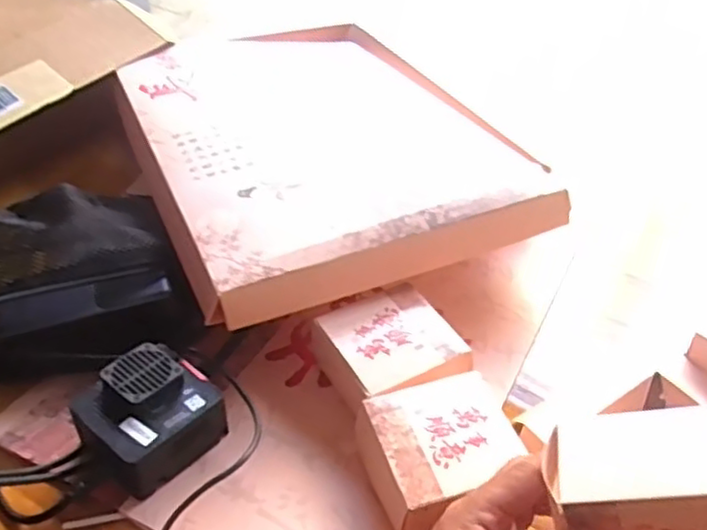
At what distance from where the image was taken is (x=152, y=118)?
0.638 meters

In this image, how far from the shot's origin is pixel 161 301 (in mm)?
557

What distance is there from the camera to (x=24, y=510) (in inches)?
17.61

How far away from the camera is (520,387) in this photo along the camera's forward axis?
530mm

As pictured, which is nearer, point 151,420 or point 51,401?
point 151,420

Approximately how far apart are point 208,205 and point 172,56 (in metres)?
0.270

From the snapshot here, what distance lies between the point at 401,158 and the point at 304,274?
161 millimetres

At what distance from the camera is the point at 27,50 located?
0.689 metres

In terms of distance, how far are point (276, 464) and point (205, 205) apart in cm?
20.5

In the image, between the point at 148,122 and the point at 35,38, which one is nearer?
the point at 148,122

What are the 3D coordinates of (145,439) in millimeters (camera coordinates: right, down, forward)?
(-131, 110, 437)

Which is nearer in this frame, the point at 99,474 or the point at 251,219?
the point at 99,474

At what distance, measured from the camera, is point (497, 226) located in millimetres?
554

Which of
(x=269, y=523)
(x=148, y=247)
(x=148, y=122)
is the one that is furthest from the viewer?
(x=148, y=122)

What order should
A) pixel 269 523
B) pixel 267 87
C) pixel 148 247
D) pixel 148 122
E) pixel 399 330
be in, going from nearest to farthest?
pixel 269 523
pixel 399 330
pixel 148 247
pixel 148 122
pixel 267 87

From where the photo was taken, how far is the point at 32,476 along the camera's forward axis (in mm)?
443

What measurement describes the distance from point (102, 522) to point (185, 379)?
0.103 meters

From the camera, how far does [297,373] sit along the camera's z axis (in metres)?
0.538

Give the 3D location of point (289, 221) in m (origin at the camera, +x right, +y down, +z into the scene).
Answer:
(-0.048, -0.032, 0.527)

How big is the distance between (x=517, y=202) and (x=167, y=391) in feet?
0.992

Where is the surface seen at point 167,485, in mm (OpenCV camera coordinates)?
(-124, 148, 460)

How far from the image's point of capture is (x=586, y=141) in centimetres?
269.3

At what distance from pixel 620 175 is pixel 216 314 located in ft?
7.202
